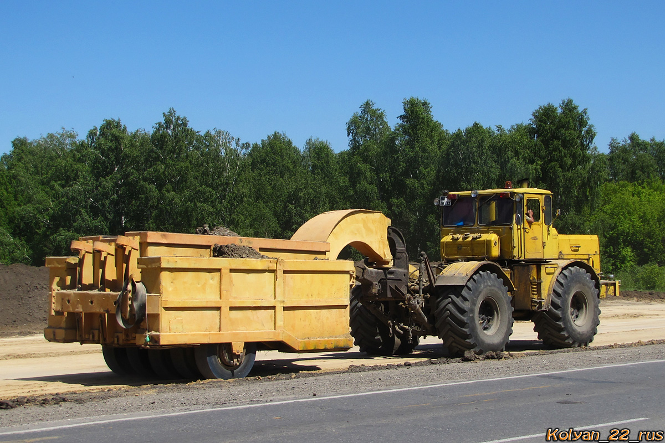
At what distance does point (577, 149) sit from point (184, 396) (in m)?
39.9

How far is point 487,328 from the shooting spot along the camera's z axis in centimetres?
1307

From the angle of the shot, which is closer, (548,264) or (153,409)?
(153,409)

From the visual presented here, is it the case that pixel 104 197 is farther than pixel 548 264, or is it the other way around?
pixel 104 197

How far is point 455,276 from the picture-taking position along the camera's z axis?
41.0 feet

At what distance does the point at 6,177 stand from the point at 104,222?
77.4 feet

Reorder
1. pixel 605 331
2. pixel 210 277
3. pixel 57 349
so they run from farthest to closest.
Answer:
pixel 605 331 > pixel 57 349 > pixel 210 277

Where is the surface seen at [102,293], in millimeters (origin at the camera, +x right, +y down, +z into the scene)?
(-3136, 987, 9508)

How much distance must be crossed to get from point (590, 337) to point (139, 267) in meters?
9.81

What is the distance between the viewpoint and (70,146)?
246 ft

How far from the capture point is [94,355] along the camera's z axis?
14547 mm

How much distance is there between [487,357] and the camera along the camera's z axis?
1234 centimetres

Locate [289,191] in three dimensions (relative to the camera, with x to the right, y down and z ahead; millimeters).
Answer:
(-3169, -2187, 51375)

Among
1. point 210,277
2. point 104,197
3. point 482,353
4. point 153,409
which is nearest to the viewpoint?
point 153,409

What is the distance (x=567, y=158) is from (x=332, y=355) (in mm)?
33684

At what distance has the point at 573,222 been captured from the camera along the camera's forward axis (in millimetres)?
44125

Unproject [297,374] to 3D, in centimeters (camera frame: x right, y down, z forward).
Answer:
(-55, 239, 1091)

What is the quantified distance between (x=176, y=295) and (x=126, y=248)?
1138 mm

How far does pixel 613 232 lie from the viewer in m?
55.5

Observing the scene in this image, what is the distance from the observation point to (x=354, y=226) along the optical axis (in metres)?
11.8

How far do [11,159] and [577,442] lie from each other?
80.9 metres

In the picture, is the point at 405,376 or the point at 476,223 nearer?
the point at 405,376

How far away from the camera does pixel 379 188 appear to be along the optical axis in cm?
5244
